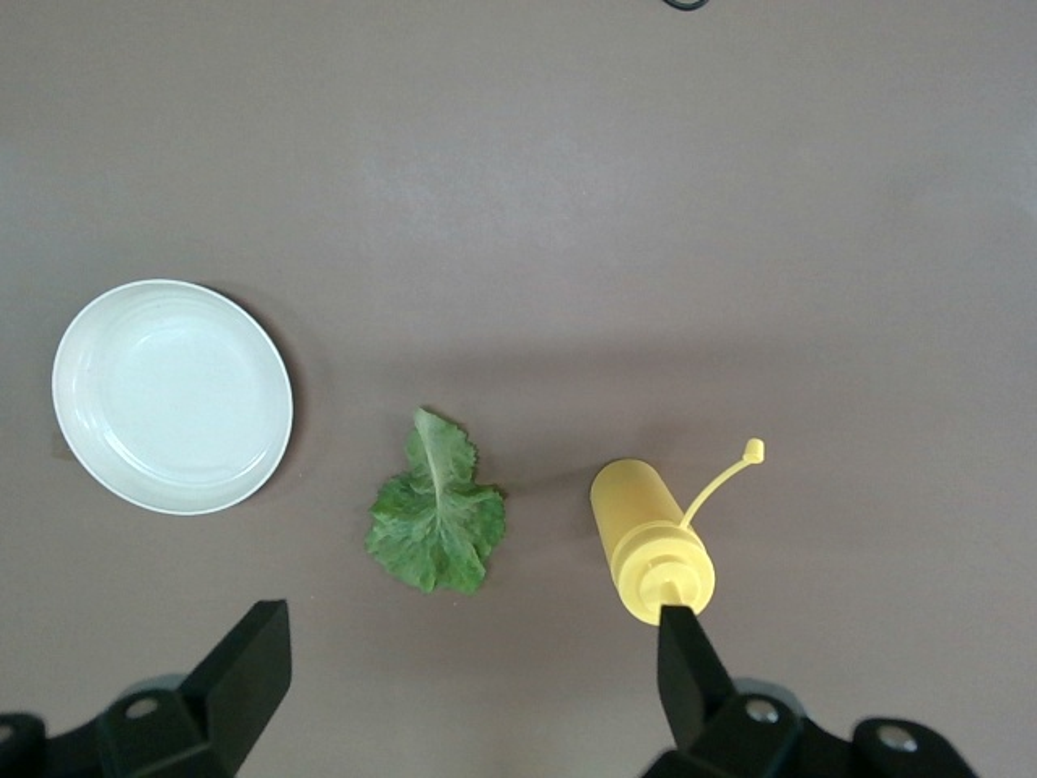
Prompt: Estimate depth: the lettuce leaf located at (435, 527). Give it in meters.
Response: ~0.542 meters.

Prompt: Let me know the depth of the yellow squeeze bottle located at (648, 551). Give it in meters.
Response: ~0.390 meters.

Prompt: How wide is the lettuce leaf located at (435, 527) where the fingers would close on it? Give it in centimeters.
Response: ~11.1 centimeters.

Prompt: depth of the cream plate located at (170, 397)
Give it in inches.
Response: ~21.0 inches.

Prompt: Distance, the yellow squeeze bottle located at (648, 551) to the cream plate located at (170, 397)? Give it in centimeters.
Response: ~41.6 centimeters.

